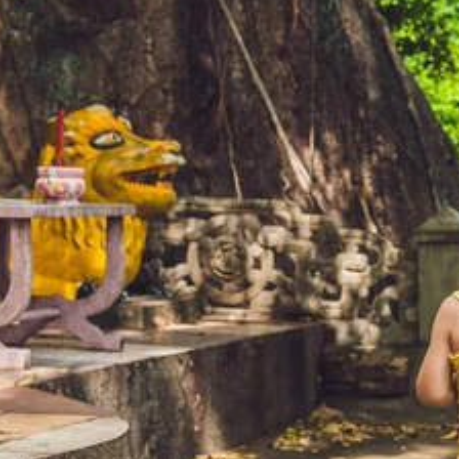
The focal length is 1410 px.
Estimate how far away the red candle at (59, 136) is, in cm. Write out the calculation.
Edge pixels: (62, 107), (58, 166)
Real size ≈ 29.9 cm
Size in the image = √((62 − 58)² + (166 − 107)²) = 59 px
Distance = focal length × real size / size in the image = 1410 × 29.9 / 59 = 714.6 cm
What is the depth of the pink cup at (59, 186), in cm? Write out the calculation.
Edge pixels: (34, 184), (85, 184)
Real size ≈ 24.4 cm
Size in the image = 85 − 34 = 51 px
Distance = focal length × real size / size in the image = 1410 × 24.4 / 51 = 674.6 cm
